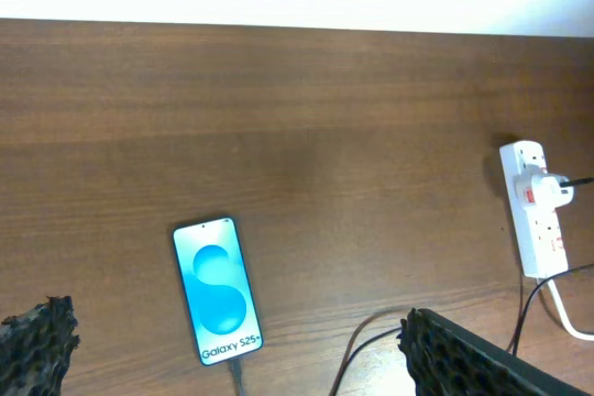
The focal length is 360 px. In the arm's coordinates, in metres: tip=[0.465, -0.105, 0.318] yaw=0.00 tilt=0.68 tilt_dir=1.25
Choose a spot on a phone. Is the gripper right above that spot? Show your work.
Phone: pixel (206, 241)
Going straight down, the gripper lands at: (171, 279)
Error right in the image ≈ 0.036 m
Error up in the image ≈ 0.044 m
Image right, in the arm's axes = (cos(yaw), sin(yaw)) = (cos(0.00), sin(0.00)) = (1.000, 0.000)
Image up, in the arm's axes = (-sin(yaw), cos(yaw)) = (0.000, 1.000)
Move = error right × image right + error up × image up = 0.036 × (1.000, 0.000) + 0.044 × (0.000, 1.000) = (0.036, 0.044) m
Goal = tip + move = (0.465, -0.105) + (0.036, 0.044) = (0.501, -0.061) m
Distance to move = √(0.036² + 0.044²) = 0.057 m
Lined up (within 0.02 m)? 0.057 ≥ 0.02, so no
